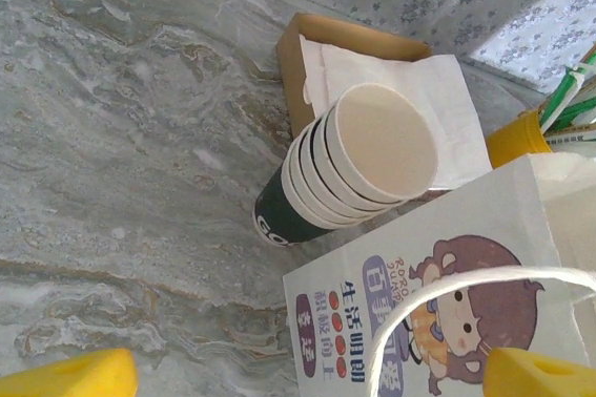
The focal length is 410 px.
Q: Please report the distance between the lens and the white paper cup at (381, 146). (Unit: m) Return JSON.
A: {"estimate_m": 0.327}
Q: How far am I from the white paper bag at (563, 193), measured at the fingertips (m)? Return JSON.
A: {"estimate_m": 0.224}
Q: Identify whether the white paper cup at (381, 146) is left or right of the gripper in the image. Return JSON.
A: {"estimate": "right"}
